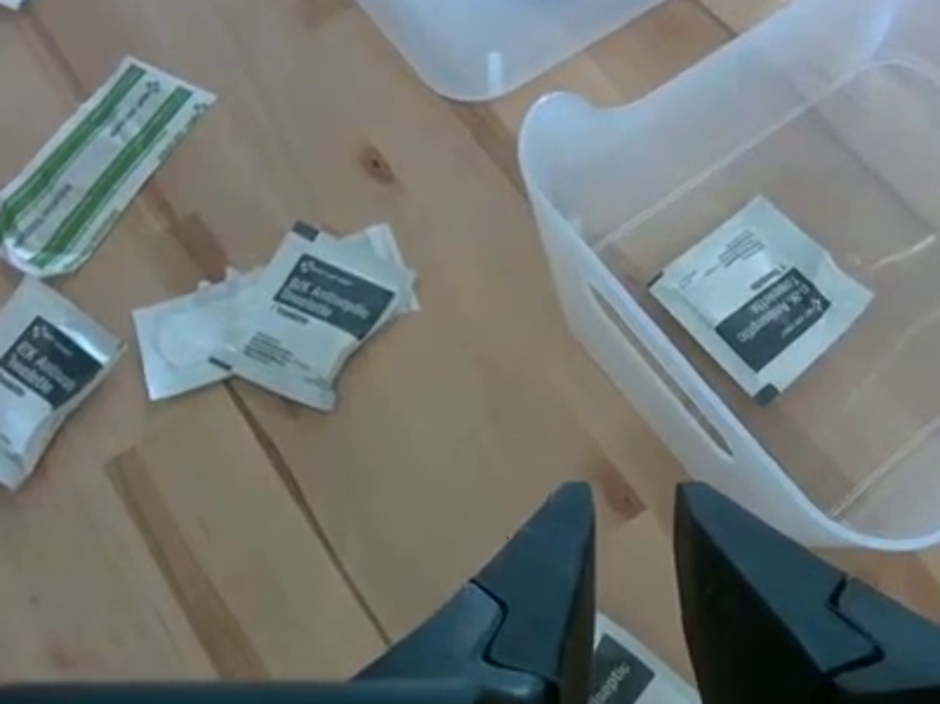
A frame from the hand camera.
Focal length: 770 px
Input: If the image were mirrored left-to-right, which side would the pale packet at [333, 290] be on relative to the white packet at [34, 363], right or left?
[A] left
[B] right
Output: A
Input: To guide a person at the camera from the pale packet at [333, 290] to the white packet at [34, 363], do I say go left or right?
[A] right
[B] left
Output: B
